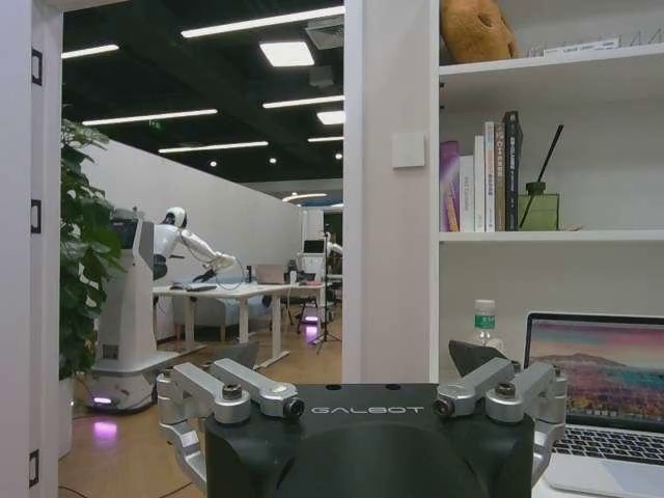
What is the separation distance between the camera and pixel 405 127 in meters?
1.106

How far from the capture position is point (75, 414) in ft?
8.483

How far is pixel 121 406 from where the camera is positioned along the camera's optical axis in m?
2.580

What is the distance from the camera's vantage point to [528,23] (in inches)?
39.84

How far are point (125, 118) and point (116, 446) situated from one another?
598.9 cm

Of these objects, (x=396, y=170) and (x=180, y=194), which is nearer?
(x=396, y=170)

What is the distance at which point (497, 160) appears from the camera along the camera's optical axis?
86.2cm

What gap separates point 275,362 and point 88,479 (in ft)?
6.846

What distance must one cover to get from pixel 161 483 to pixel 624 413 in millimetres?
1874

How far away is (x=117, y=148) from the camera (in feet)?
12.478

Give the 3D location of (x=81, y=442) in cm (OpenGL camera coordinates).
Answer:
(-137.8, -103.1, -222.5)

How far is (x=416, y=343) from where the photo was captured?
1100mm

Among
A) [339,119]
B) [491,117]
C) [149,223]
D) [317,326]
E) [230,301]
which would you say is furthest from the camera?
[339,119]

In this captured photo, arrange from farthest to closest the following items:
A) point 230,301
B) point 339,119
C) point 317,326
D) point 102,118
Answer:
1. point 102,118
2. point 339,119
3. point 317,326
4. point 230,301

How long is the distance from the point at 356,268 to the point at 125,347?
2117 mm

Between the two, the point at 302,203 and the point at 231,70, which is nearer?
the point at 231,70

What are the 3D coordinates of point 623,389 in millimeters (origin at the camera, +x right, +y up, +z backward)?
(466, -217, -650)

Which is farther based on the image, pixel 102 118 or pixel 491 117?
pixel 102 118

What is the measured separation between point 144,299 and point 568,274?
251.7 cm

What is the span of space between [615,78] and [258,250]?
558.2 cm

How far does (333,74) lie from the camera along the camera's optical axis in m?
5.608

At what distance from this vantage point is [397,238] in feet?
3.648

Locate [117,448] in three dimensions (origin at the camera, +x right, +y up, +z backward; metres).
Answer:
(-1.144, -1.033, -2.160)
